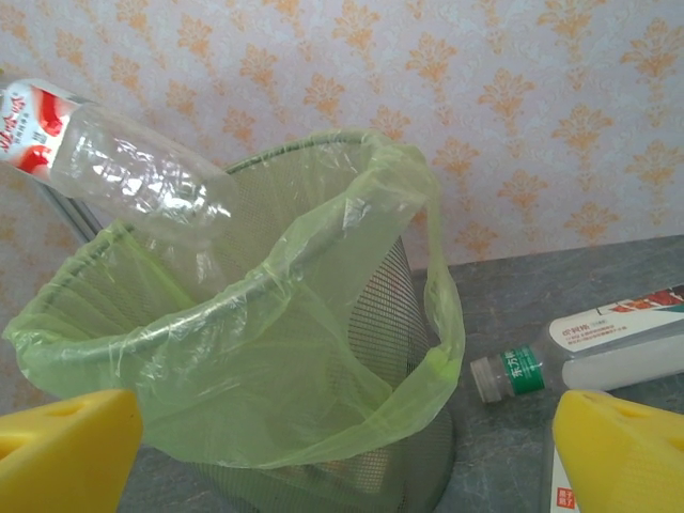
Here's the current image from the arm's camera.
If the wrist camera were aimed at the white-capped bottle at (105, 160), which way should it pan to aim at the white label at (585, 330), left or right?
right

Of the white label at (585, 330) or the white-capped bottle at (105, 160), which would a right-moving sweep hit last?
the white label

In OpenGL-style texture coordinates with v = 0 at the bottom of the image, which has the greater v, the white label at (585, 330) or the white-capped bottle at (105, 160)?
the white-capped bottle

